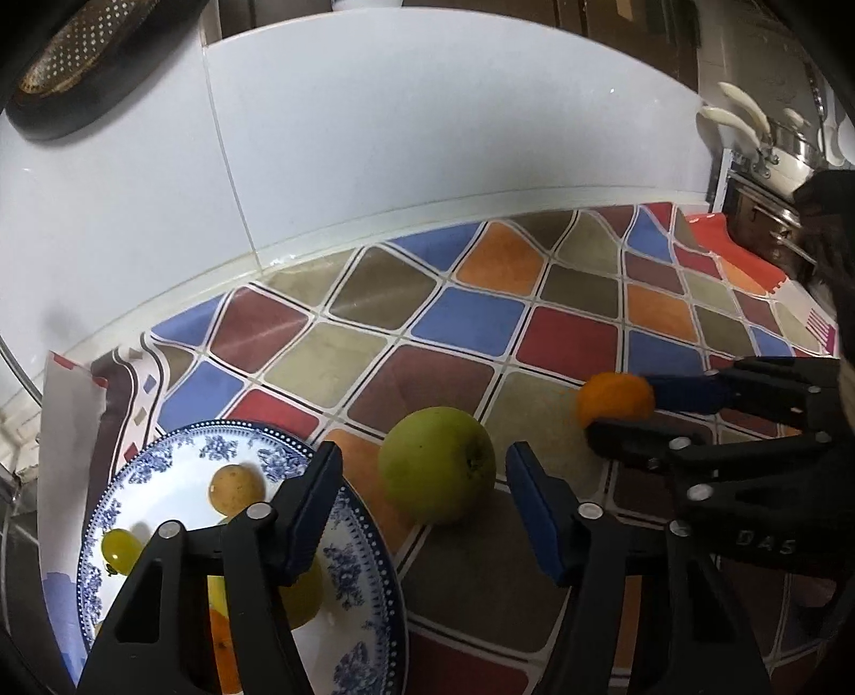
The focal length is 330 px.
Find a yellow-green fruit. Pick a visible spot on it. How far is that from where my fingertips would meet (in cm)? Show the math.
Where the fingertips would meet: at (423, 448), depth ≈ 13.1 cm
Yellow-green fruit: at (437, 459), depth ≈ 11.4 cm
Forward = object depth − fingertip depth = 11.4 − 13.1 = -1.7 cm
Right of the fingertips ≈ 0.5 cm
Down from the fingertips ≈ 0.0 cm
Distance = √(forward² + right² + down²) = √((-1.7)² + 0.5² + 0.0²) = 1.8 cm
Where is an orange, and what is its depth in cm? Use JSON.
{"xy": [619, 396], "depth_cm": 12.9}
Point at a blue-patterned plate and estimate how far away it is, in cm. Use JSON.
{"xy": [164, 481], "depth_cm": 14.7}
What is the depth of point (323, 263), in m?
0.240
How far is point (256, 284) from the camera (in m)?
0.227
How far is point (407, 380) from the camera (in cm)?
20.1
